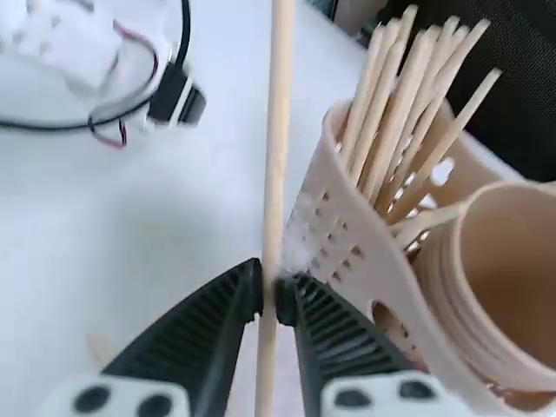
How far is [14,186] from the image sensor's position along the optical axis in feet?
1.123

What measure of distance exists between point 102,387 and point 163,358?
1.4 centimetres

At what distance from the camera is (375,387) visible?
7.7cm

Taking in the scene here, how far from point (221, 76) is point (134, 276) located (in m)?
0.256

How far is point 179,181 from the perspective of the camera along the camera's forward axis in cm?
37.7

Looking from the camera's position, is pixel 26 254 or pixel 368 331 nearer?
pixel 368 331

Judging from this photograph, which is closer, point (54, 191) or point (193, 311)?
point (193, 311)

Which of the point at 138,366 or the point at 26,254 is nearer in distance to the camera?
the point at 138,366

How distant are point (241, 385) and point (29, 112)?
32.1 cm

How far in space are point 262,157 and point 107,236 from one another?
16.9 cm

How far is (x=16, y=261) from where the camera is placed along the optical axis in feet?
1.011

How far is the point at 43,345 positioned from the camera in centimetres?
28.1

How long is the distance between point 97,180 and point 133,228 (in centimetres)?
6.1

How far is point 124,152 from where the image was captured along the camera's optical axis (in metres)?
0.382

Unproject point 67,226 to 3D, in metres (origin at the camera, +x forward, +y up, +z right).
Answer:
(0.332, -0.020, -0.172)

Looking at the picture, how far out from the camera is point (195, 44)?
1.567ft

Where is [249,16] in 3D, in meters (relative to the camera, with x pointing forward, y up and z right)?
(0.527, 0.248, -0.031)

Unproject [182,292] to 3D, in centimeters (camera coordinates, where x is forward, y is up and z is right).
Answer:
(32.1, -7.3, -7.4)

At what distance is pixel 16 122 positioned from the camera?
14.81 inches

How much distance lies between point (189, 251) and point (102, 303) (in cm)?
7.8

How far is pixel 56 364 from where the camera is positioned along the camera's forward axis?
27.6cm
